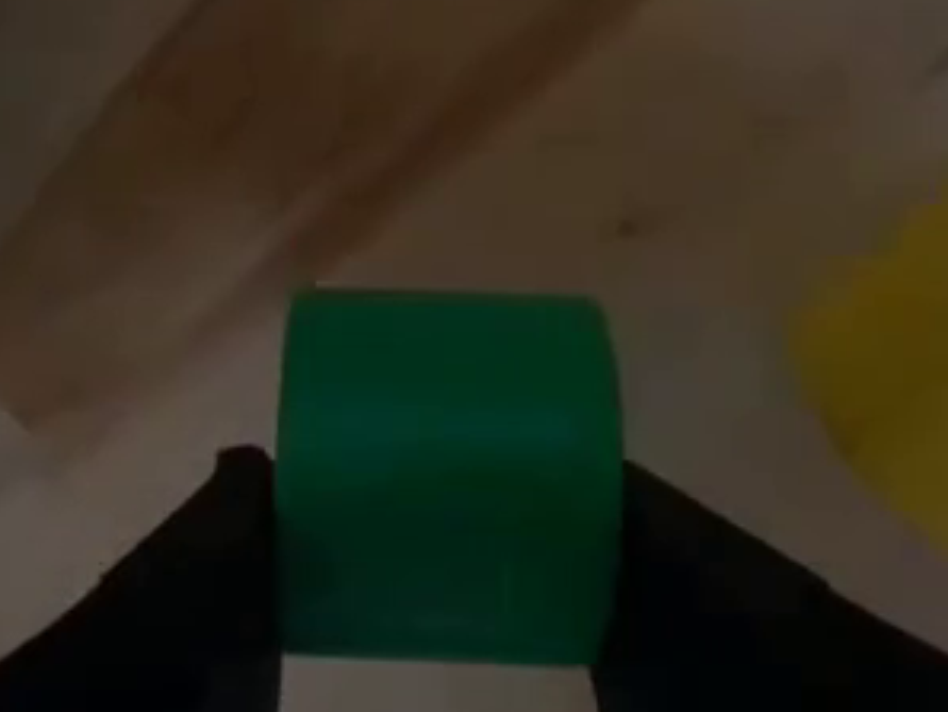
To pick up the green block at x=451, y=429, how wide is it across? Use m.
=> It measures about 0.029 metres.
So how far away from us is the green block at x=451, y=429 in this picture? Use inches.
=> About 3.5 inches from the camera.
